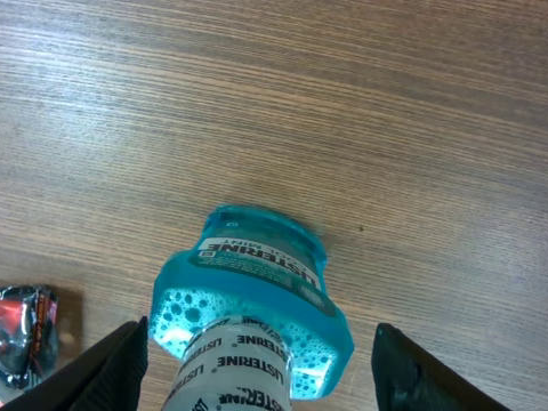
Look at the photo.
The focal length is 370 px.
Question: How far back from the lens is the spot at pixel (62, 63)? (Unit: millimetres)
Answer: 237 millimetres

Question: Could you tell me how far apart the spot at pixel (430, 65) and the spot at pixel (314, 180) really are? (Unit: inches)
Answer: 4.0 inches

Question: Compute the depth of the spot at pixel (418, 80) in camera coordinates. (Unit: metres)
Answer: 0.233 metres

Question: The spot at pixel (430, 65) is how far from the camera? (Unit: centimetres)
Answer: 23.1 centimetres

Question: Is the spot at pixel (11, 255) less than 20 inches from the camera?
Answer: yes

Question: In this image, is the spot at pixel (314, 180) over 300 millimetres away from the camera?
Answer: no

